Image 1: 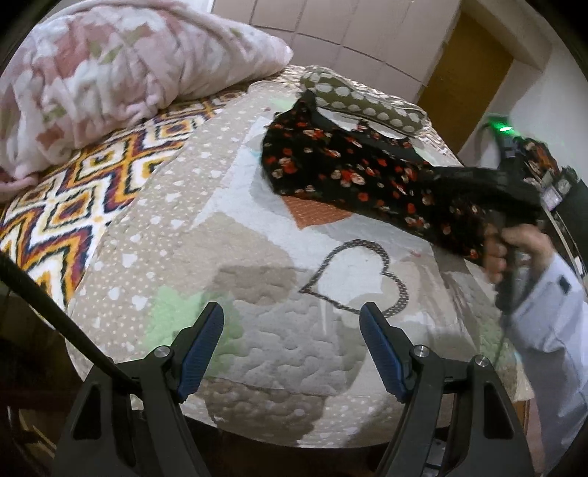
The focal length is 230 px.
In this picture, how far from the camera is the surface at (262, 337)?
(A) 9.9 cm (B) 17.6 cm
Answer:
(B) 17.6 cm
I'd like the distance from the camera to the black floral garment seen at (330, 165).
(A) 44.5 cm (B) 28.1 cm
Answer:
(B) 28.1 cm
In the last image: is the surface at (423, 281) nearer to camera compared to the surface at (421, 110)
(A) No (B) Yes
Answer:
(B) Yes
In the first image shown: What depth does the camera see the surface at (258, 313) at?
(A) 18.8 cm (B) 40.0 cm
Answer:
(A) 18.8 cm
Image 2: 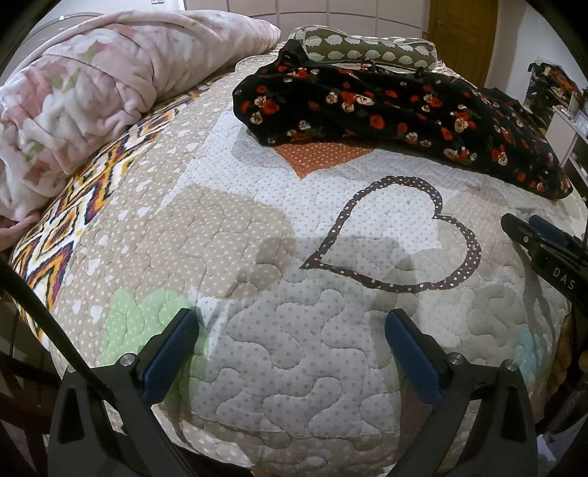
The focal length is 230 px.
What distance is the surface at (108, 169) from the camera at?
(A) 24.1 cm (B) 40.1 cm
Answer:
(A) 24.1 cm
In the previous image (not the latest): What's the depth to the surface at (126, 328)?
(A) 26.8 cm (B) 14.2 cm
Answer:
(B) 14.2 cm
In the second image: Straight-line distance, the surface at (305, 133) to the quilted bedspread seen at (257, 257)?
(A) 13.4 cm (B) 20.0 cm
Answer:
(A) 13.4 cm
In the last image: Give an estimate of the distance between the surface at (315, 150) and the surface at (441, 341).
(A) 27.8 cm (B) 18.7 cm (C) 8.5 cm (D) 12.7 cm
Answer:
(B) 18.7 cm
